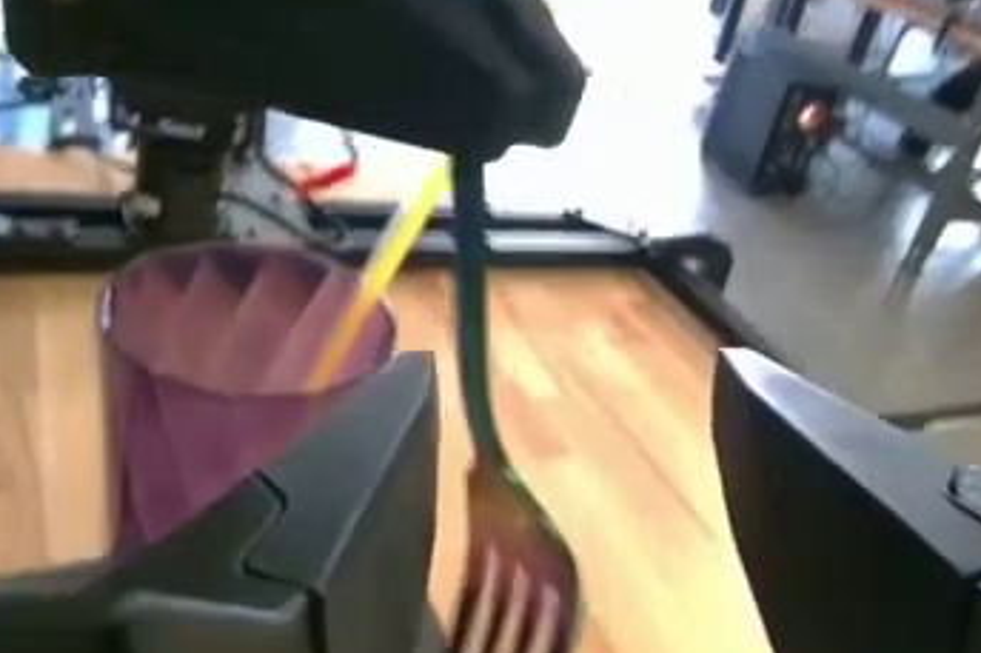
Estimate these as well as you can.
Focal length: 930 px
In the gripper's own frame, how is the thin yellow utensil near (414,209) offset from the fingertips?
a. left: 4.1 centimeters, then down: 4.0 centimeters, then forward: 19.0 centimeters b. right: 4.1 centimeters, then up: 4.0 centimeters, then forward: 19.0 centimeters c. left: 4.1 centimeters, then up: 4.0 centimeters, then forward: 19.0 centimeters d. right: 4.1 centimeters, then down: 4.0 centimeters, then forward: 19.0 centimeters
a
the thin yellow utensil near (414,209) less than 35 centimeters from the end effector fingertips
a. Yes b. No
a
